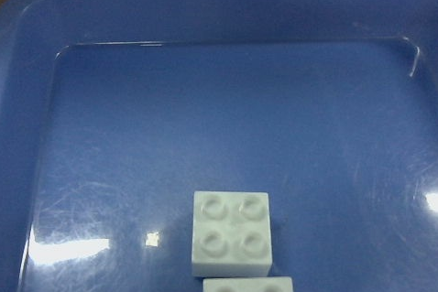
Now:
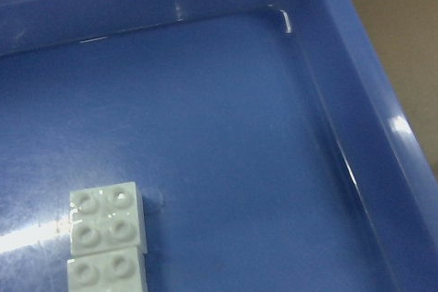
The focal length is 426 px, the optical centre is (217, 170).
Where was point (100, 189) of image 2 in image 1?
[230, 195]
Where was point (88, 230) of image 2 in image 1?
[215, 237]
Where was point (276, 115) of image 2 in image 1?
[410, 149]
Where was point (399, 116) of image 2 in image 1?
out of view
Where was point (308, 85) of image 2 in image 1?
out of view
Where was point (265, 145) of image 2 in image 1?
[398, 177]
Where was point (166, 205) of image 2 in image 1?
[288, 223]
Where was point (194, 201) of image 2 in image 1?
[320, 225]
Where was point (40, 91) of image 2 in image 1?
[160, 85]
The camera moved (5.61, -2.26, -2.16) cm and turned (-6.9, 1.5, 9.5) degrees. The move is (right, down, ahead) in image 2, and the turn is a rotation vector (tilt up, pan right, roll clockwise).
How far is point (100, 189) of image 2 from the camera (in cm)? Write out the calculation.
In image 1: (230, 195)
Lens distortion: small
Corrected for the turn = (230, 195) rotated by (6.9, -1.5, -9.5) degrees = (219, 142)
Parallax in x = 219 - 100 = 119 px
Pixels from centre = 219 - 217 = 2 px
Depth = (focal length * move right - pixels from centre * move ahead) / parallax = (426 * 5.61 - 2 * (-2.16)) / 119 = (2389.86 - (-4.32)) / 119 = 2394.18 / 119 = 20.1 cm
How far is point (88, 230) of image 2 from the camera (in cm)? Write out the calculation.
In image 1: (215, 237)
Lens distortion: small
Corrected for the turn = (215, 237) rotated by (6.9, -1.5, -9.5) degrees = (211, 186)
Parallax in x = 211 - 88 = 123 px
Pixels from centre = 211 - 217 = -6 px
Depth = (focal length * move right - pixels from centre * move ahead) / parallax = (426 * 5.61 - (-6) * (-2.16)) / 123 = (2389.86 - 12.96) / 123 = 2376.9 / 123 = 19.3 cm
